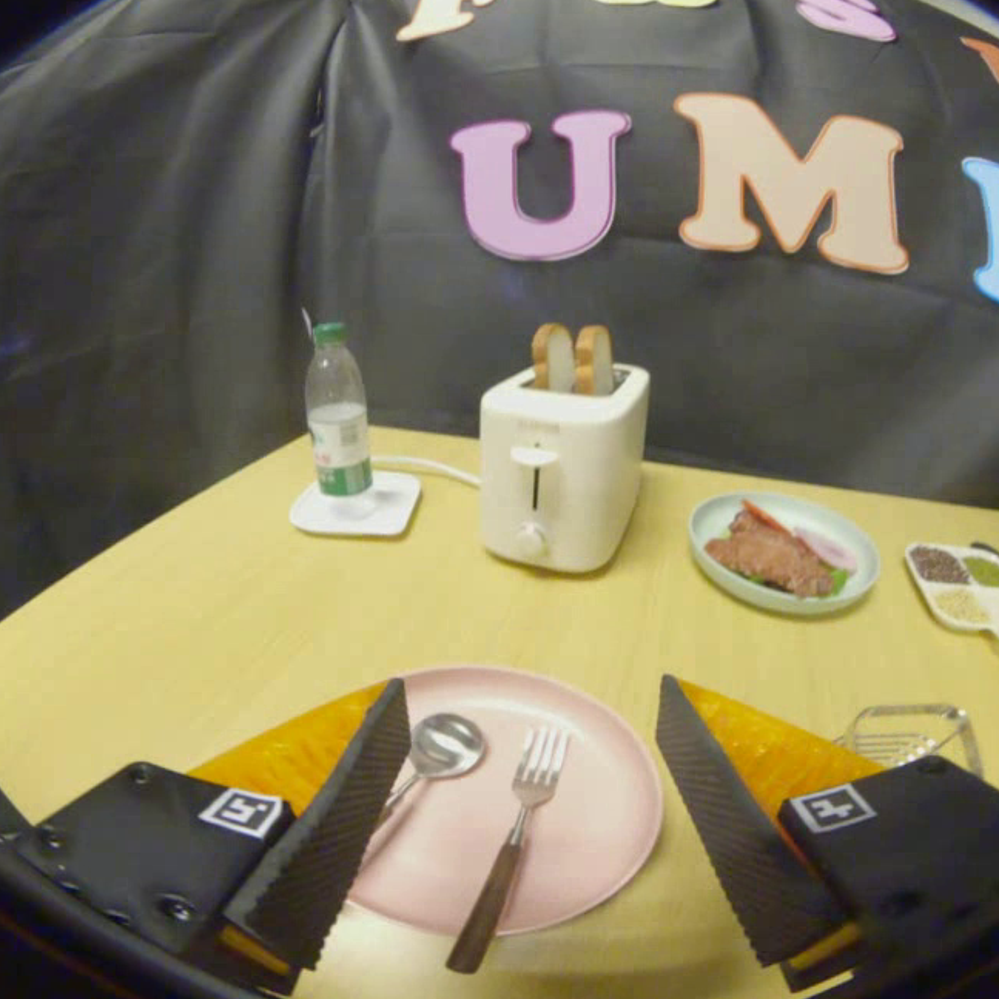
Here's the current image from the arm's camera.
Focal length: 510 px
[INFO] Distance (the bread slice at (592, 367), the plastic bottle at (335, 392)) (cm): 25.6
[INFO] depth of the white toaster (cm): 41.2
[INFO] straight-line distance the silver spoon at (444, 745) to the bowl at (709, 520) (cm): 38.2
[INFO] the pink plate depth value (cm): 23.5
